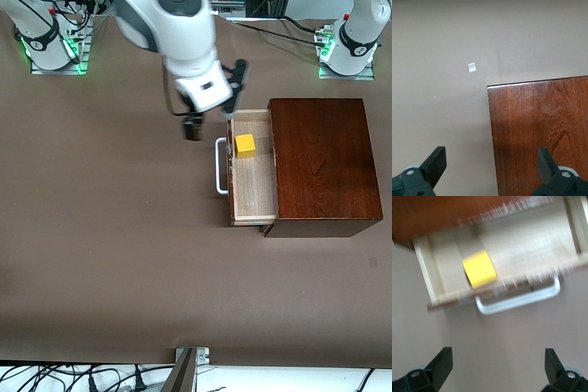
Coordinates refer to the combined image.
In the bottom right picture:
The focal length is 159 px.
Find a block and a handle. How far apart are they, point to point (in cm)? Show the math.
Block: pixel (479, 268), depth ≈ 29.1 cm
Handle: pixel (519, 300), depth ≈ 38.5 cm
Difference across the image ≈ 10.0 cm
Depth difference = 38.5 - 29.1 = 9.4 cm
Total distance = √(difference across the image² + depth difference²) = √(10.0² + 9.4²) = 13.7 cm
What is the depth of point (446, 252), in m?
0.339
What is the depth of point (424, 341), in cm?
46.9
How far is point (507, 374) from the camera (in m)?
0.468
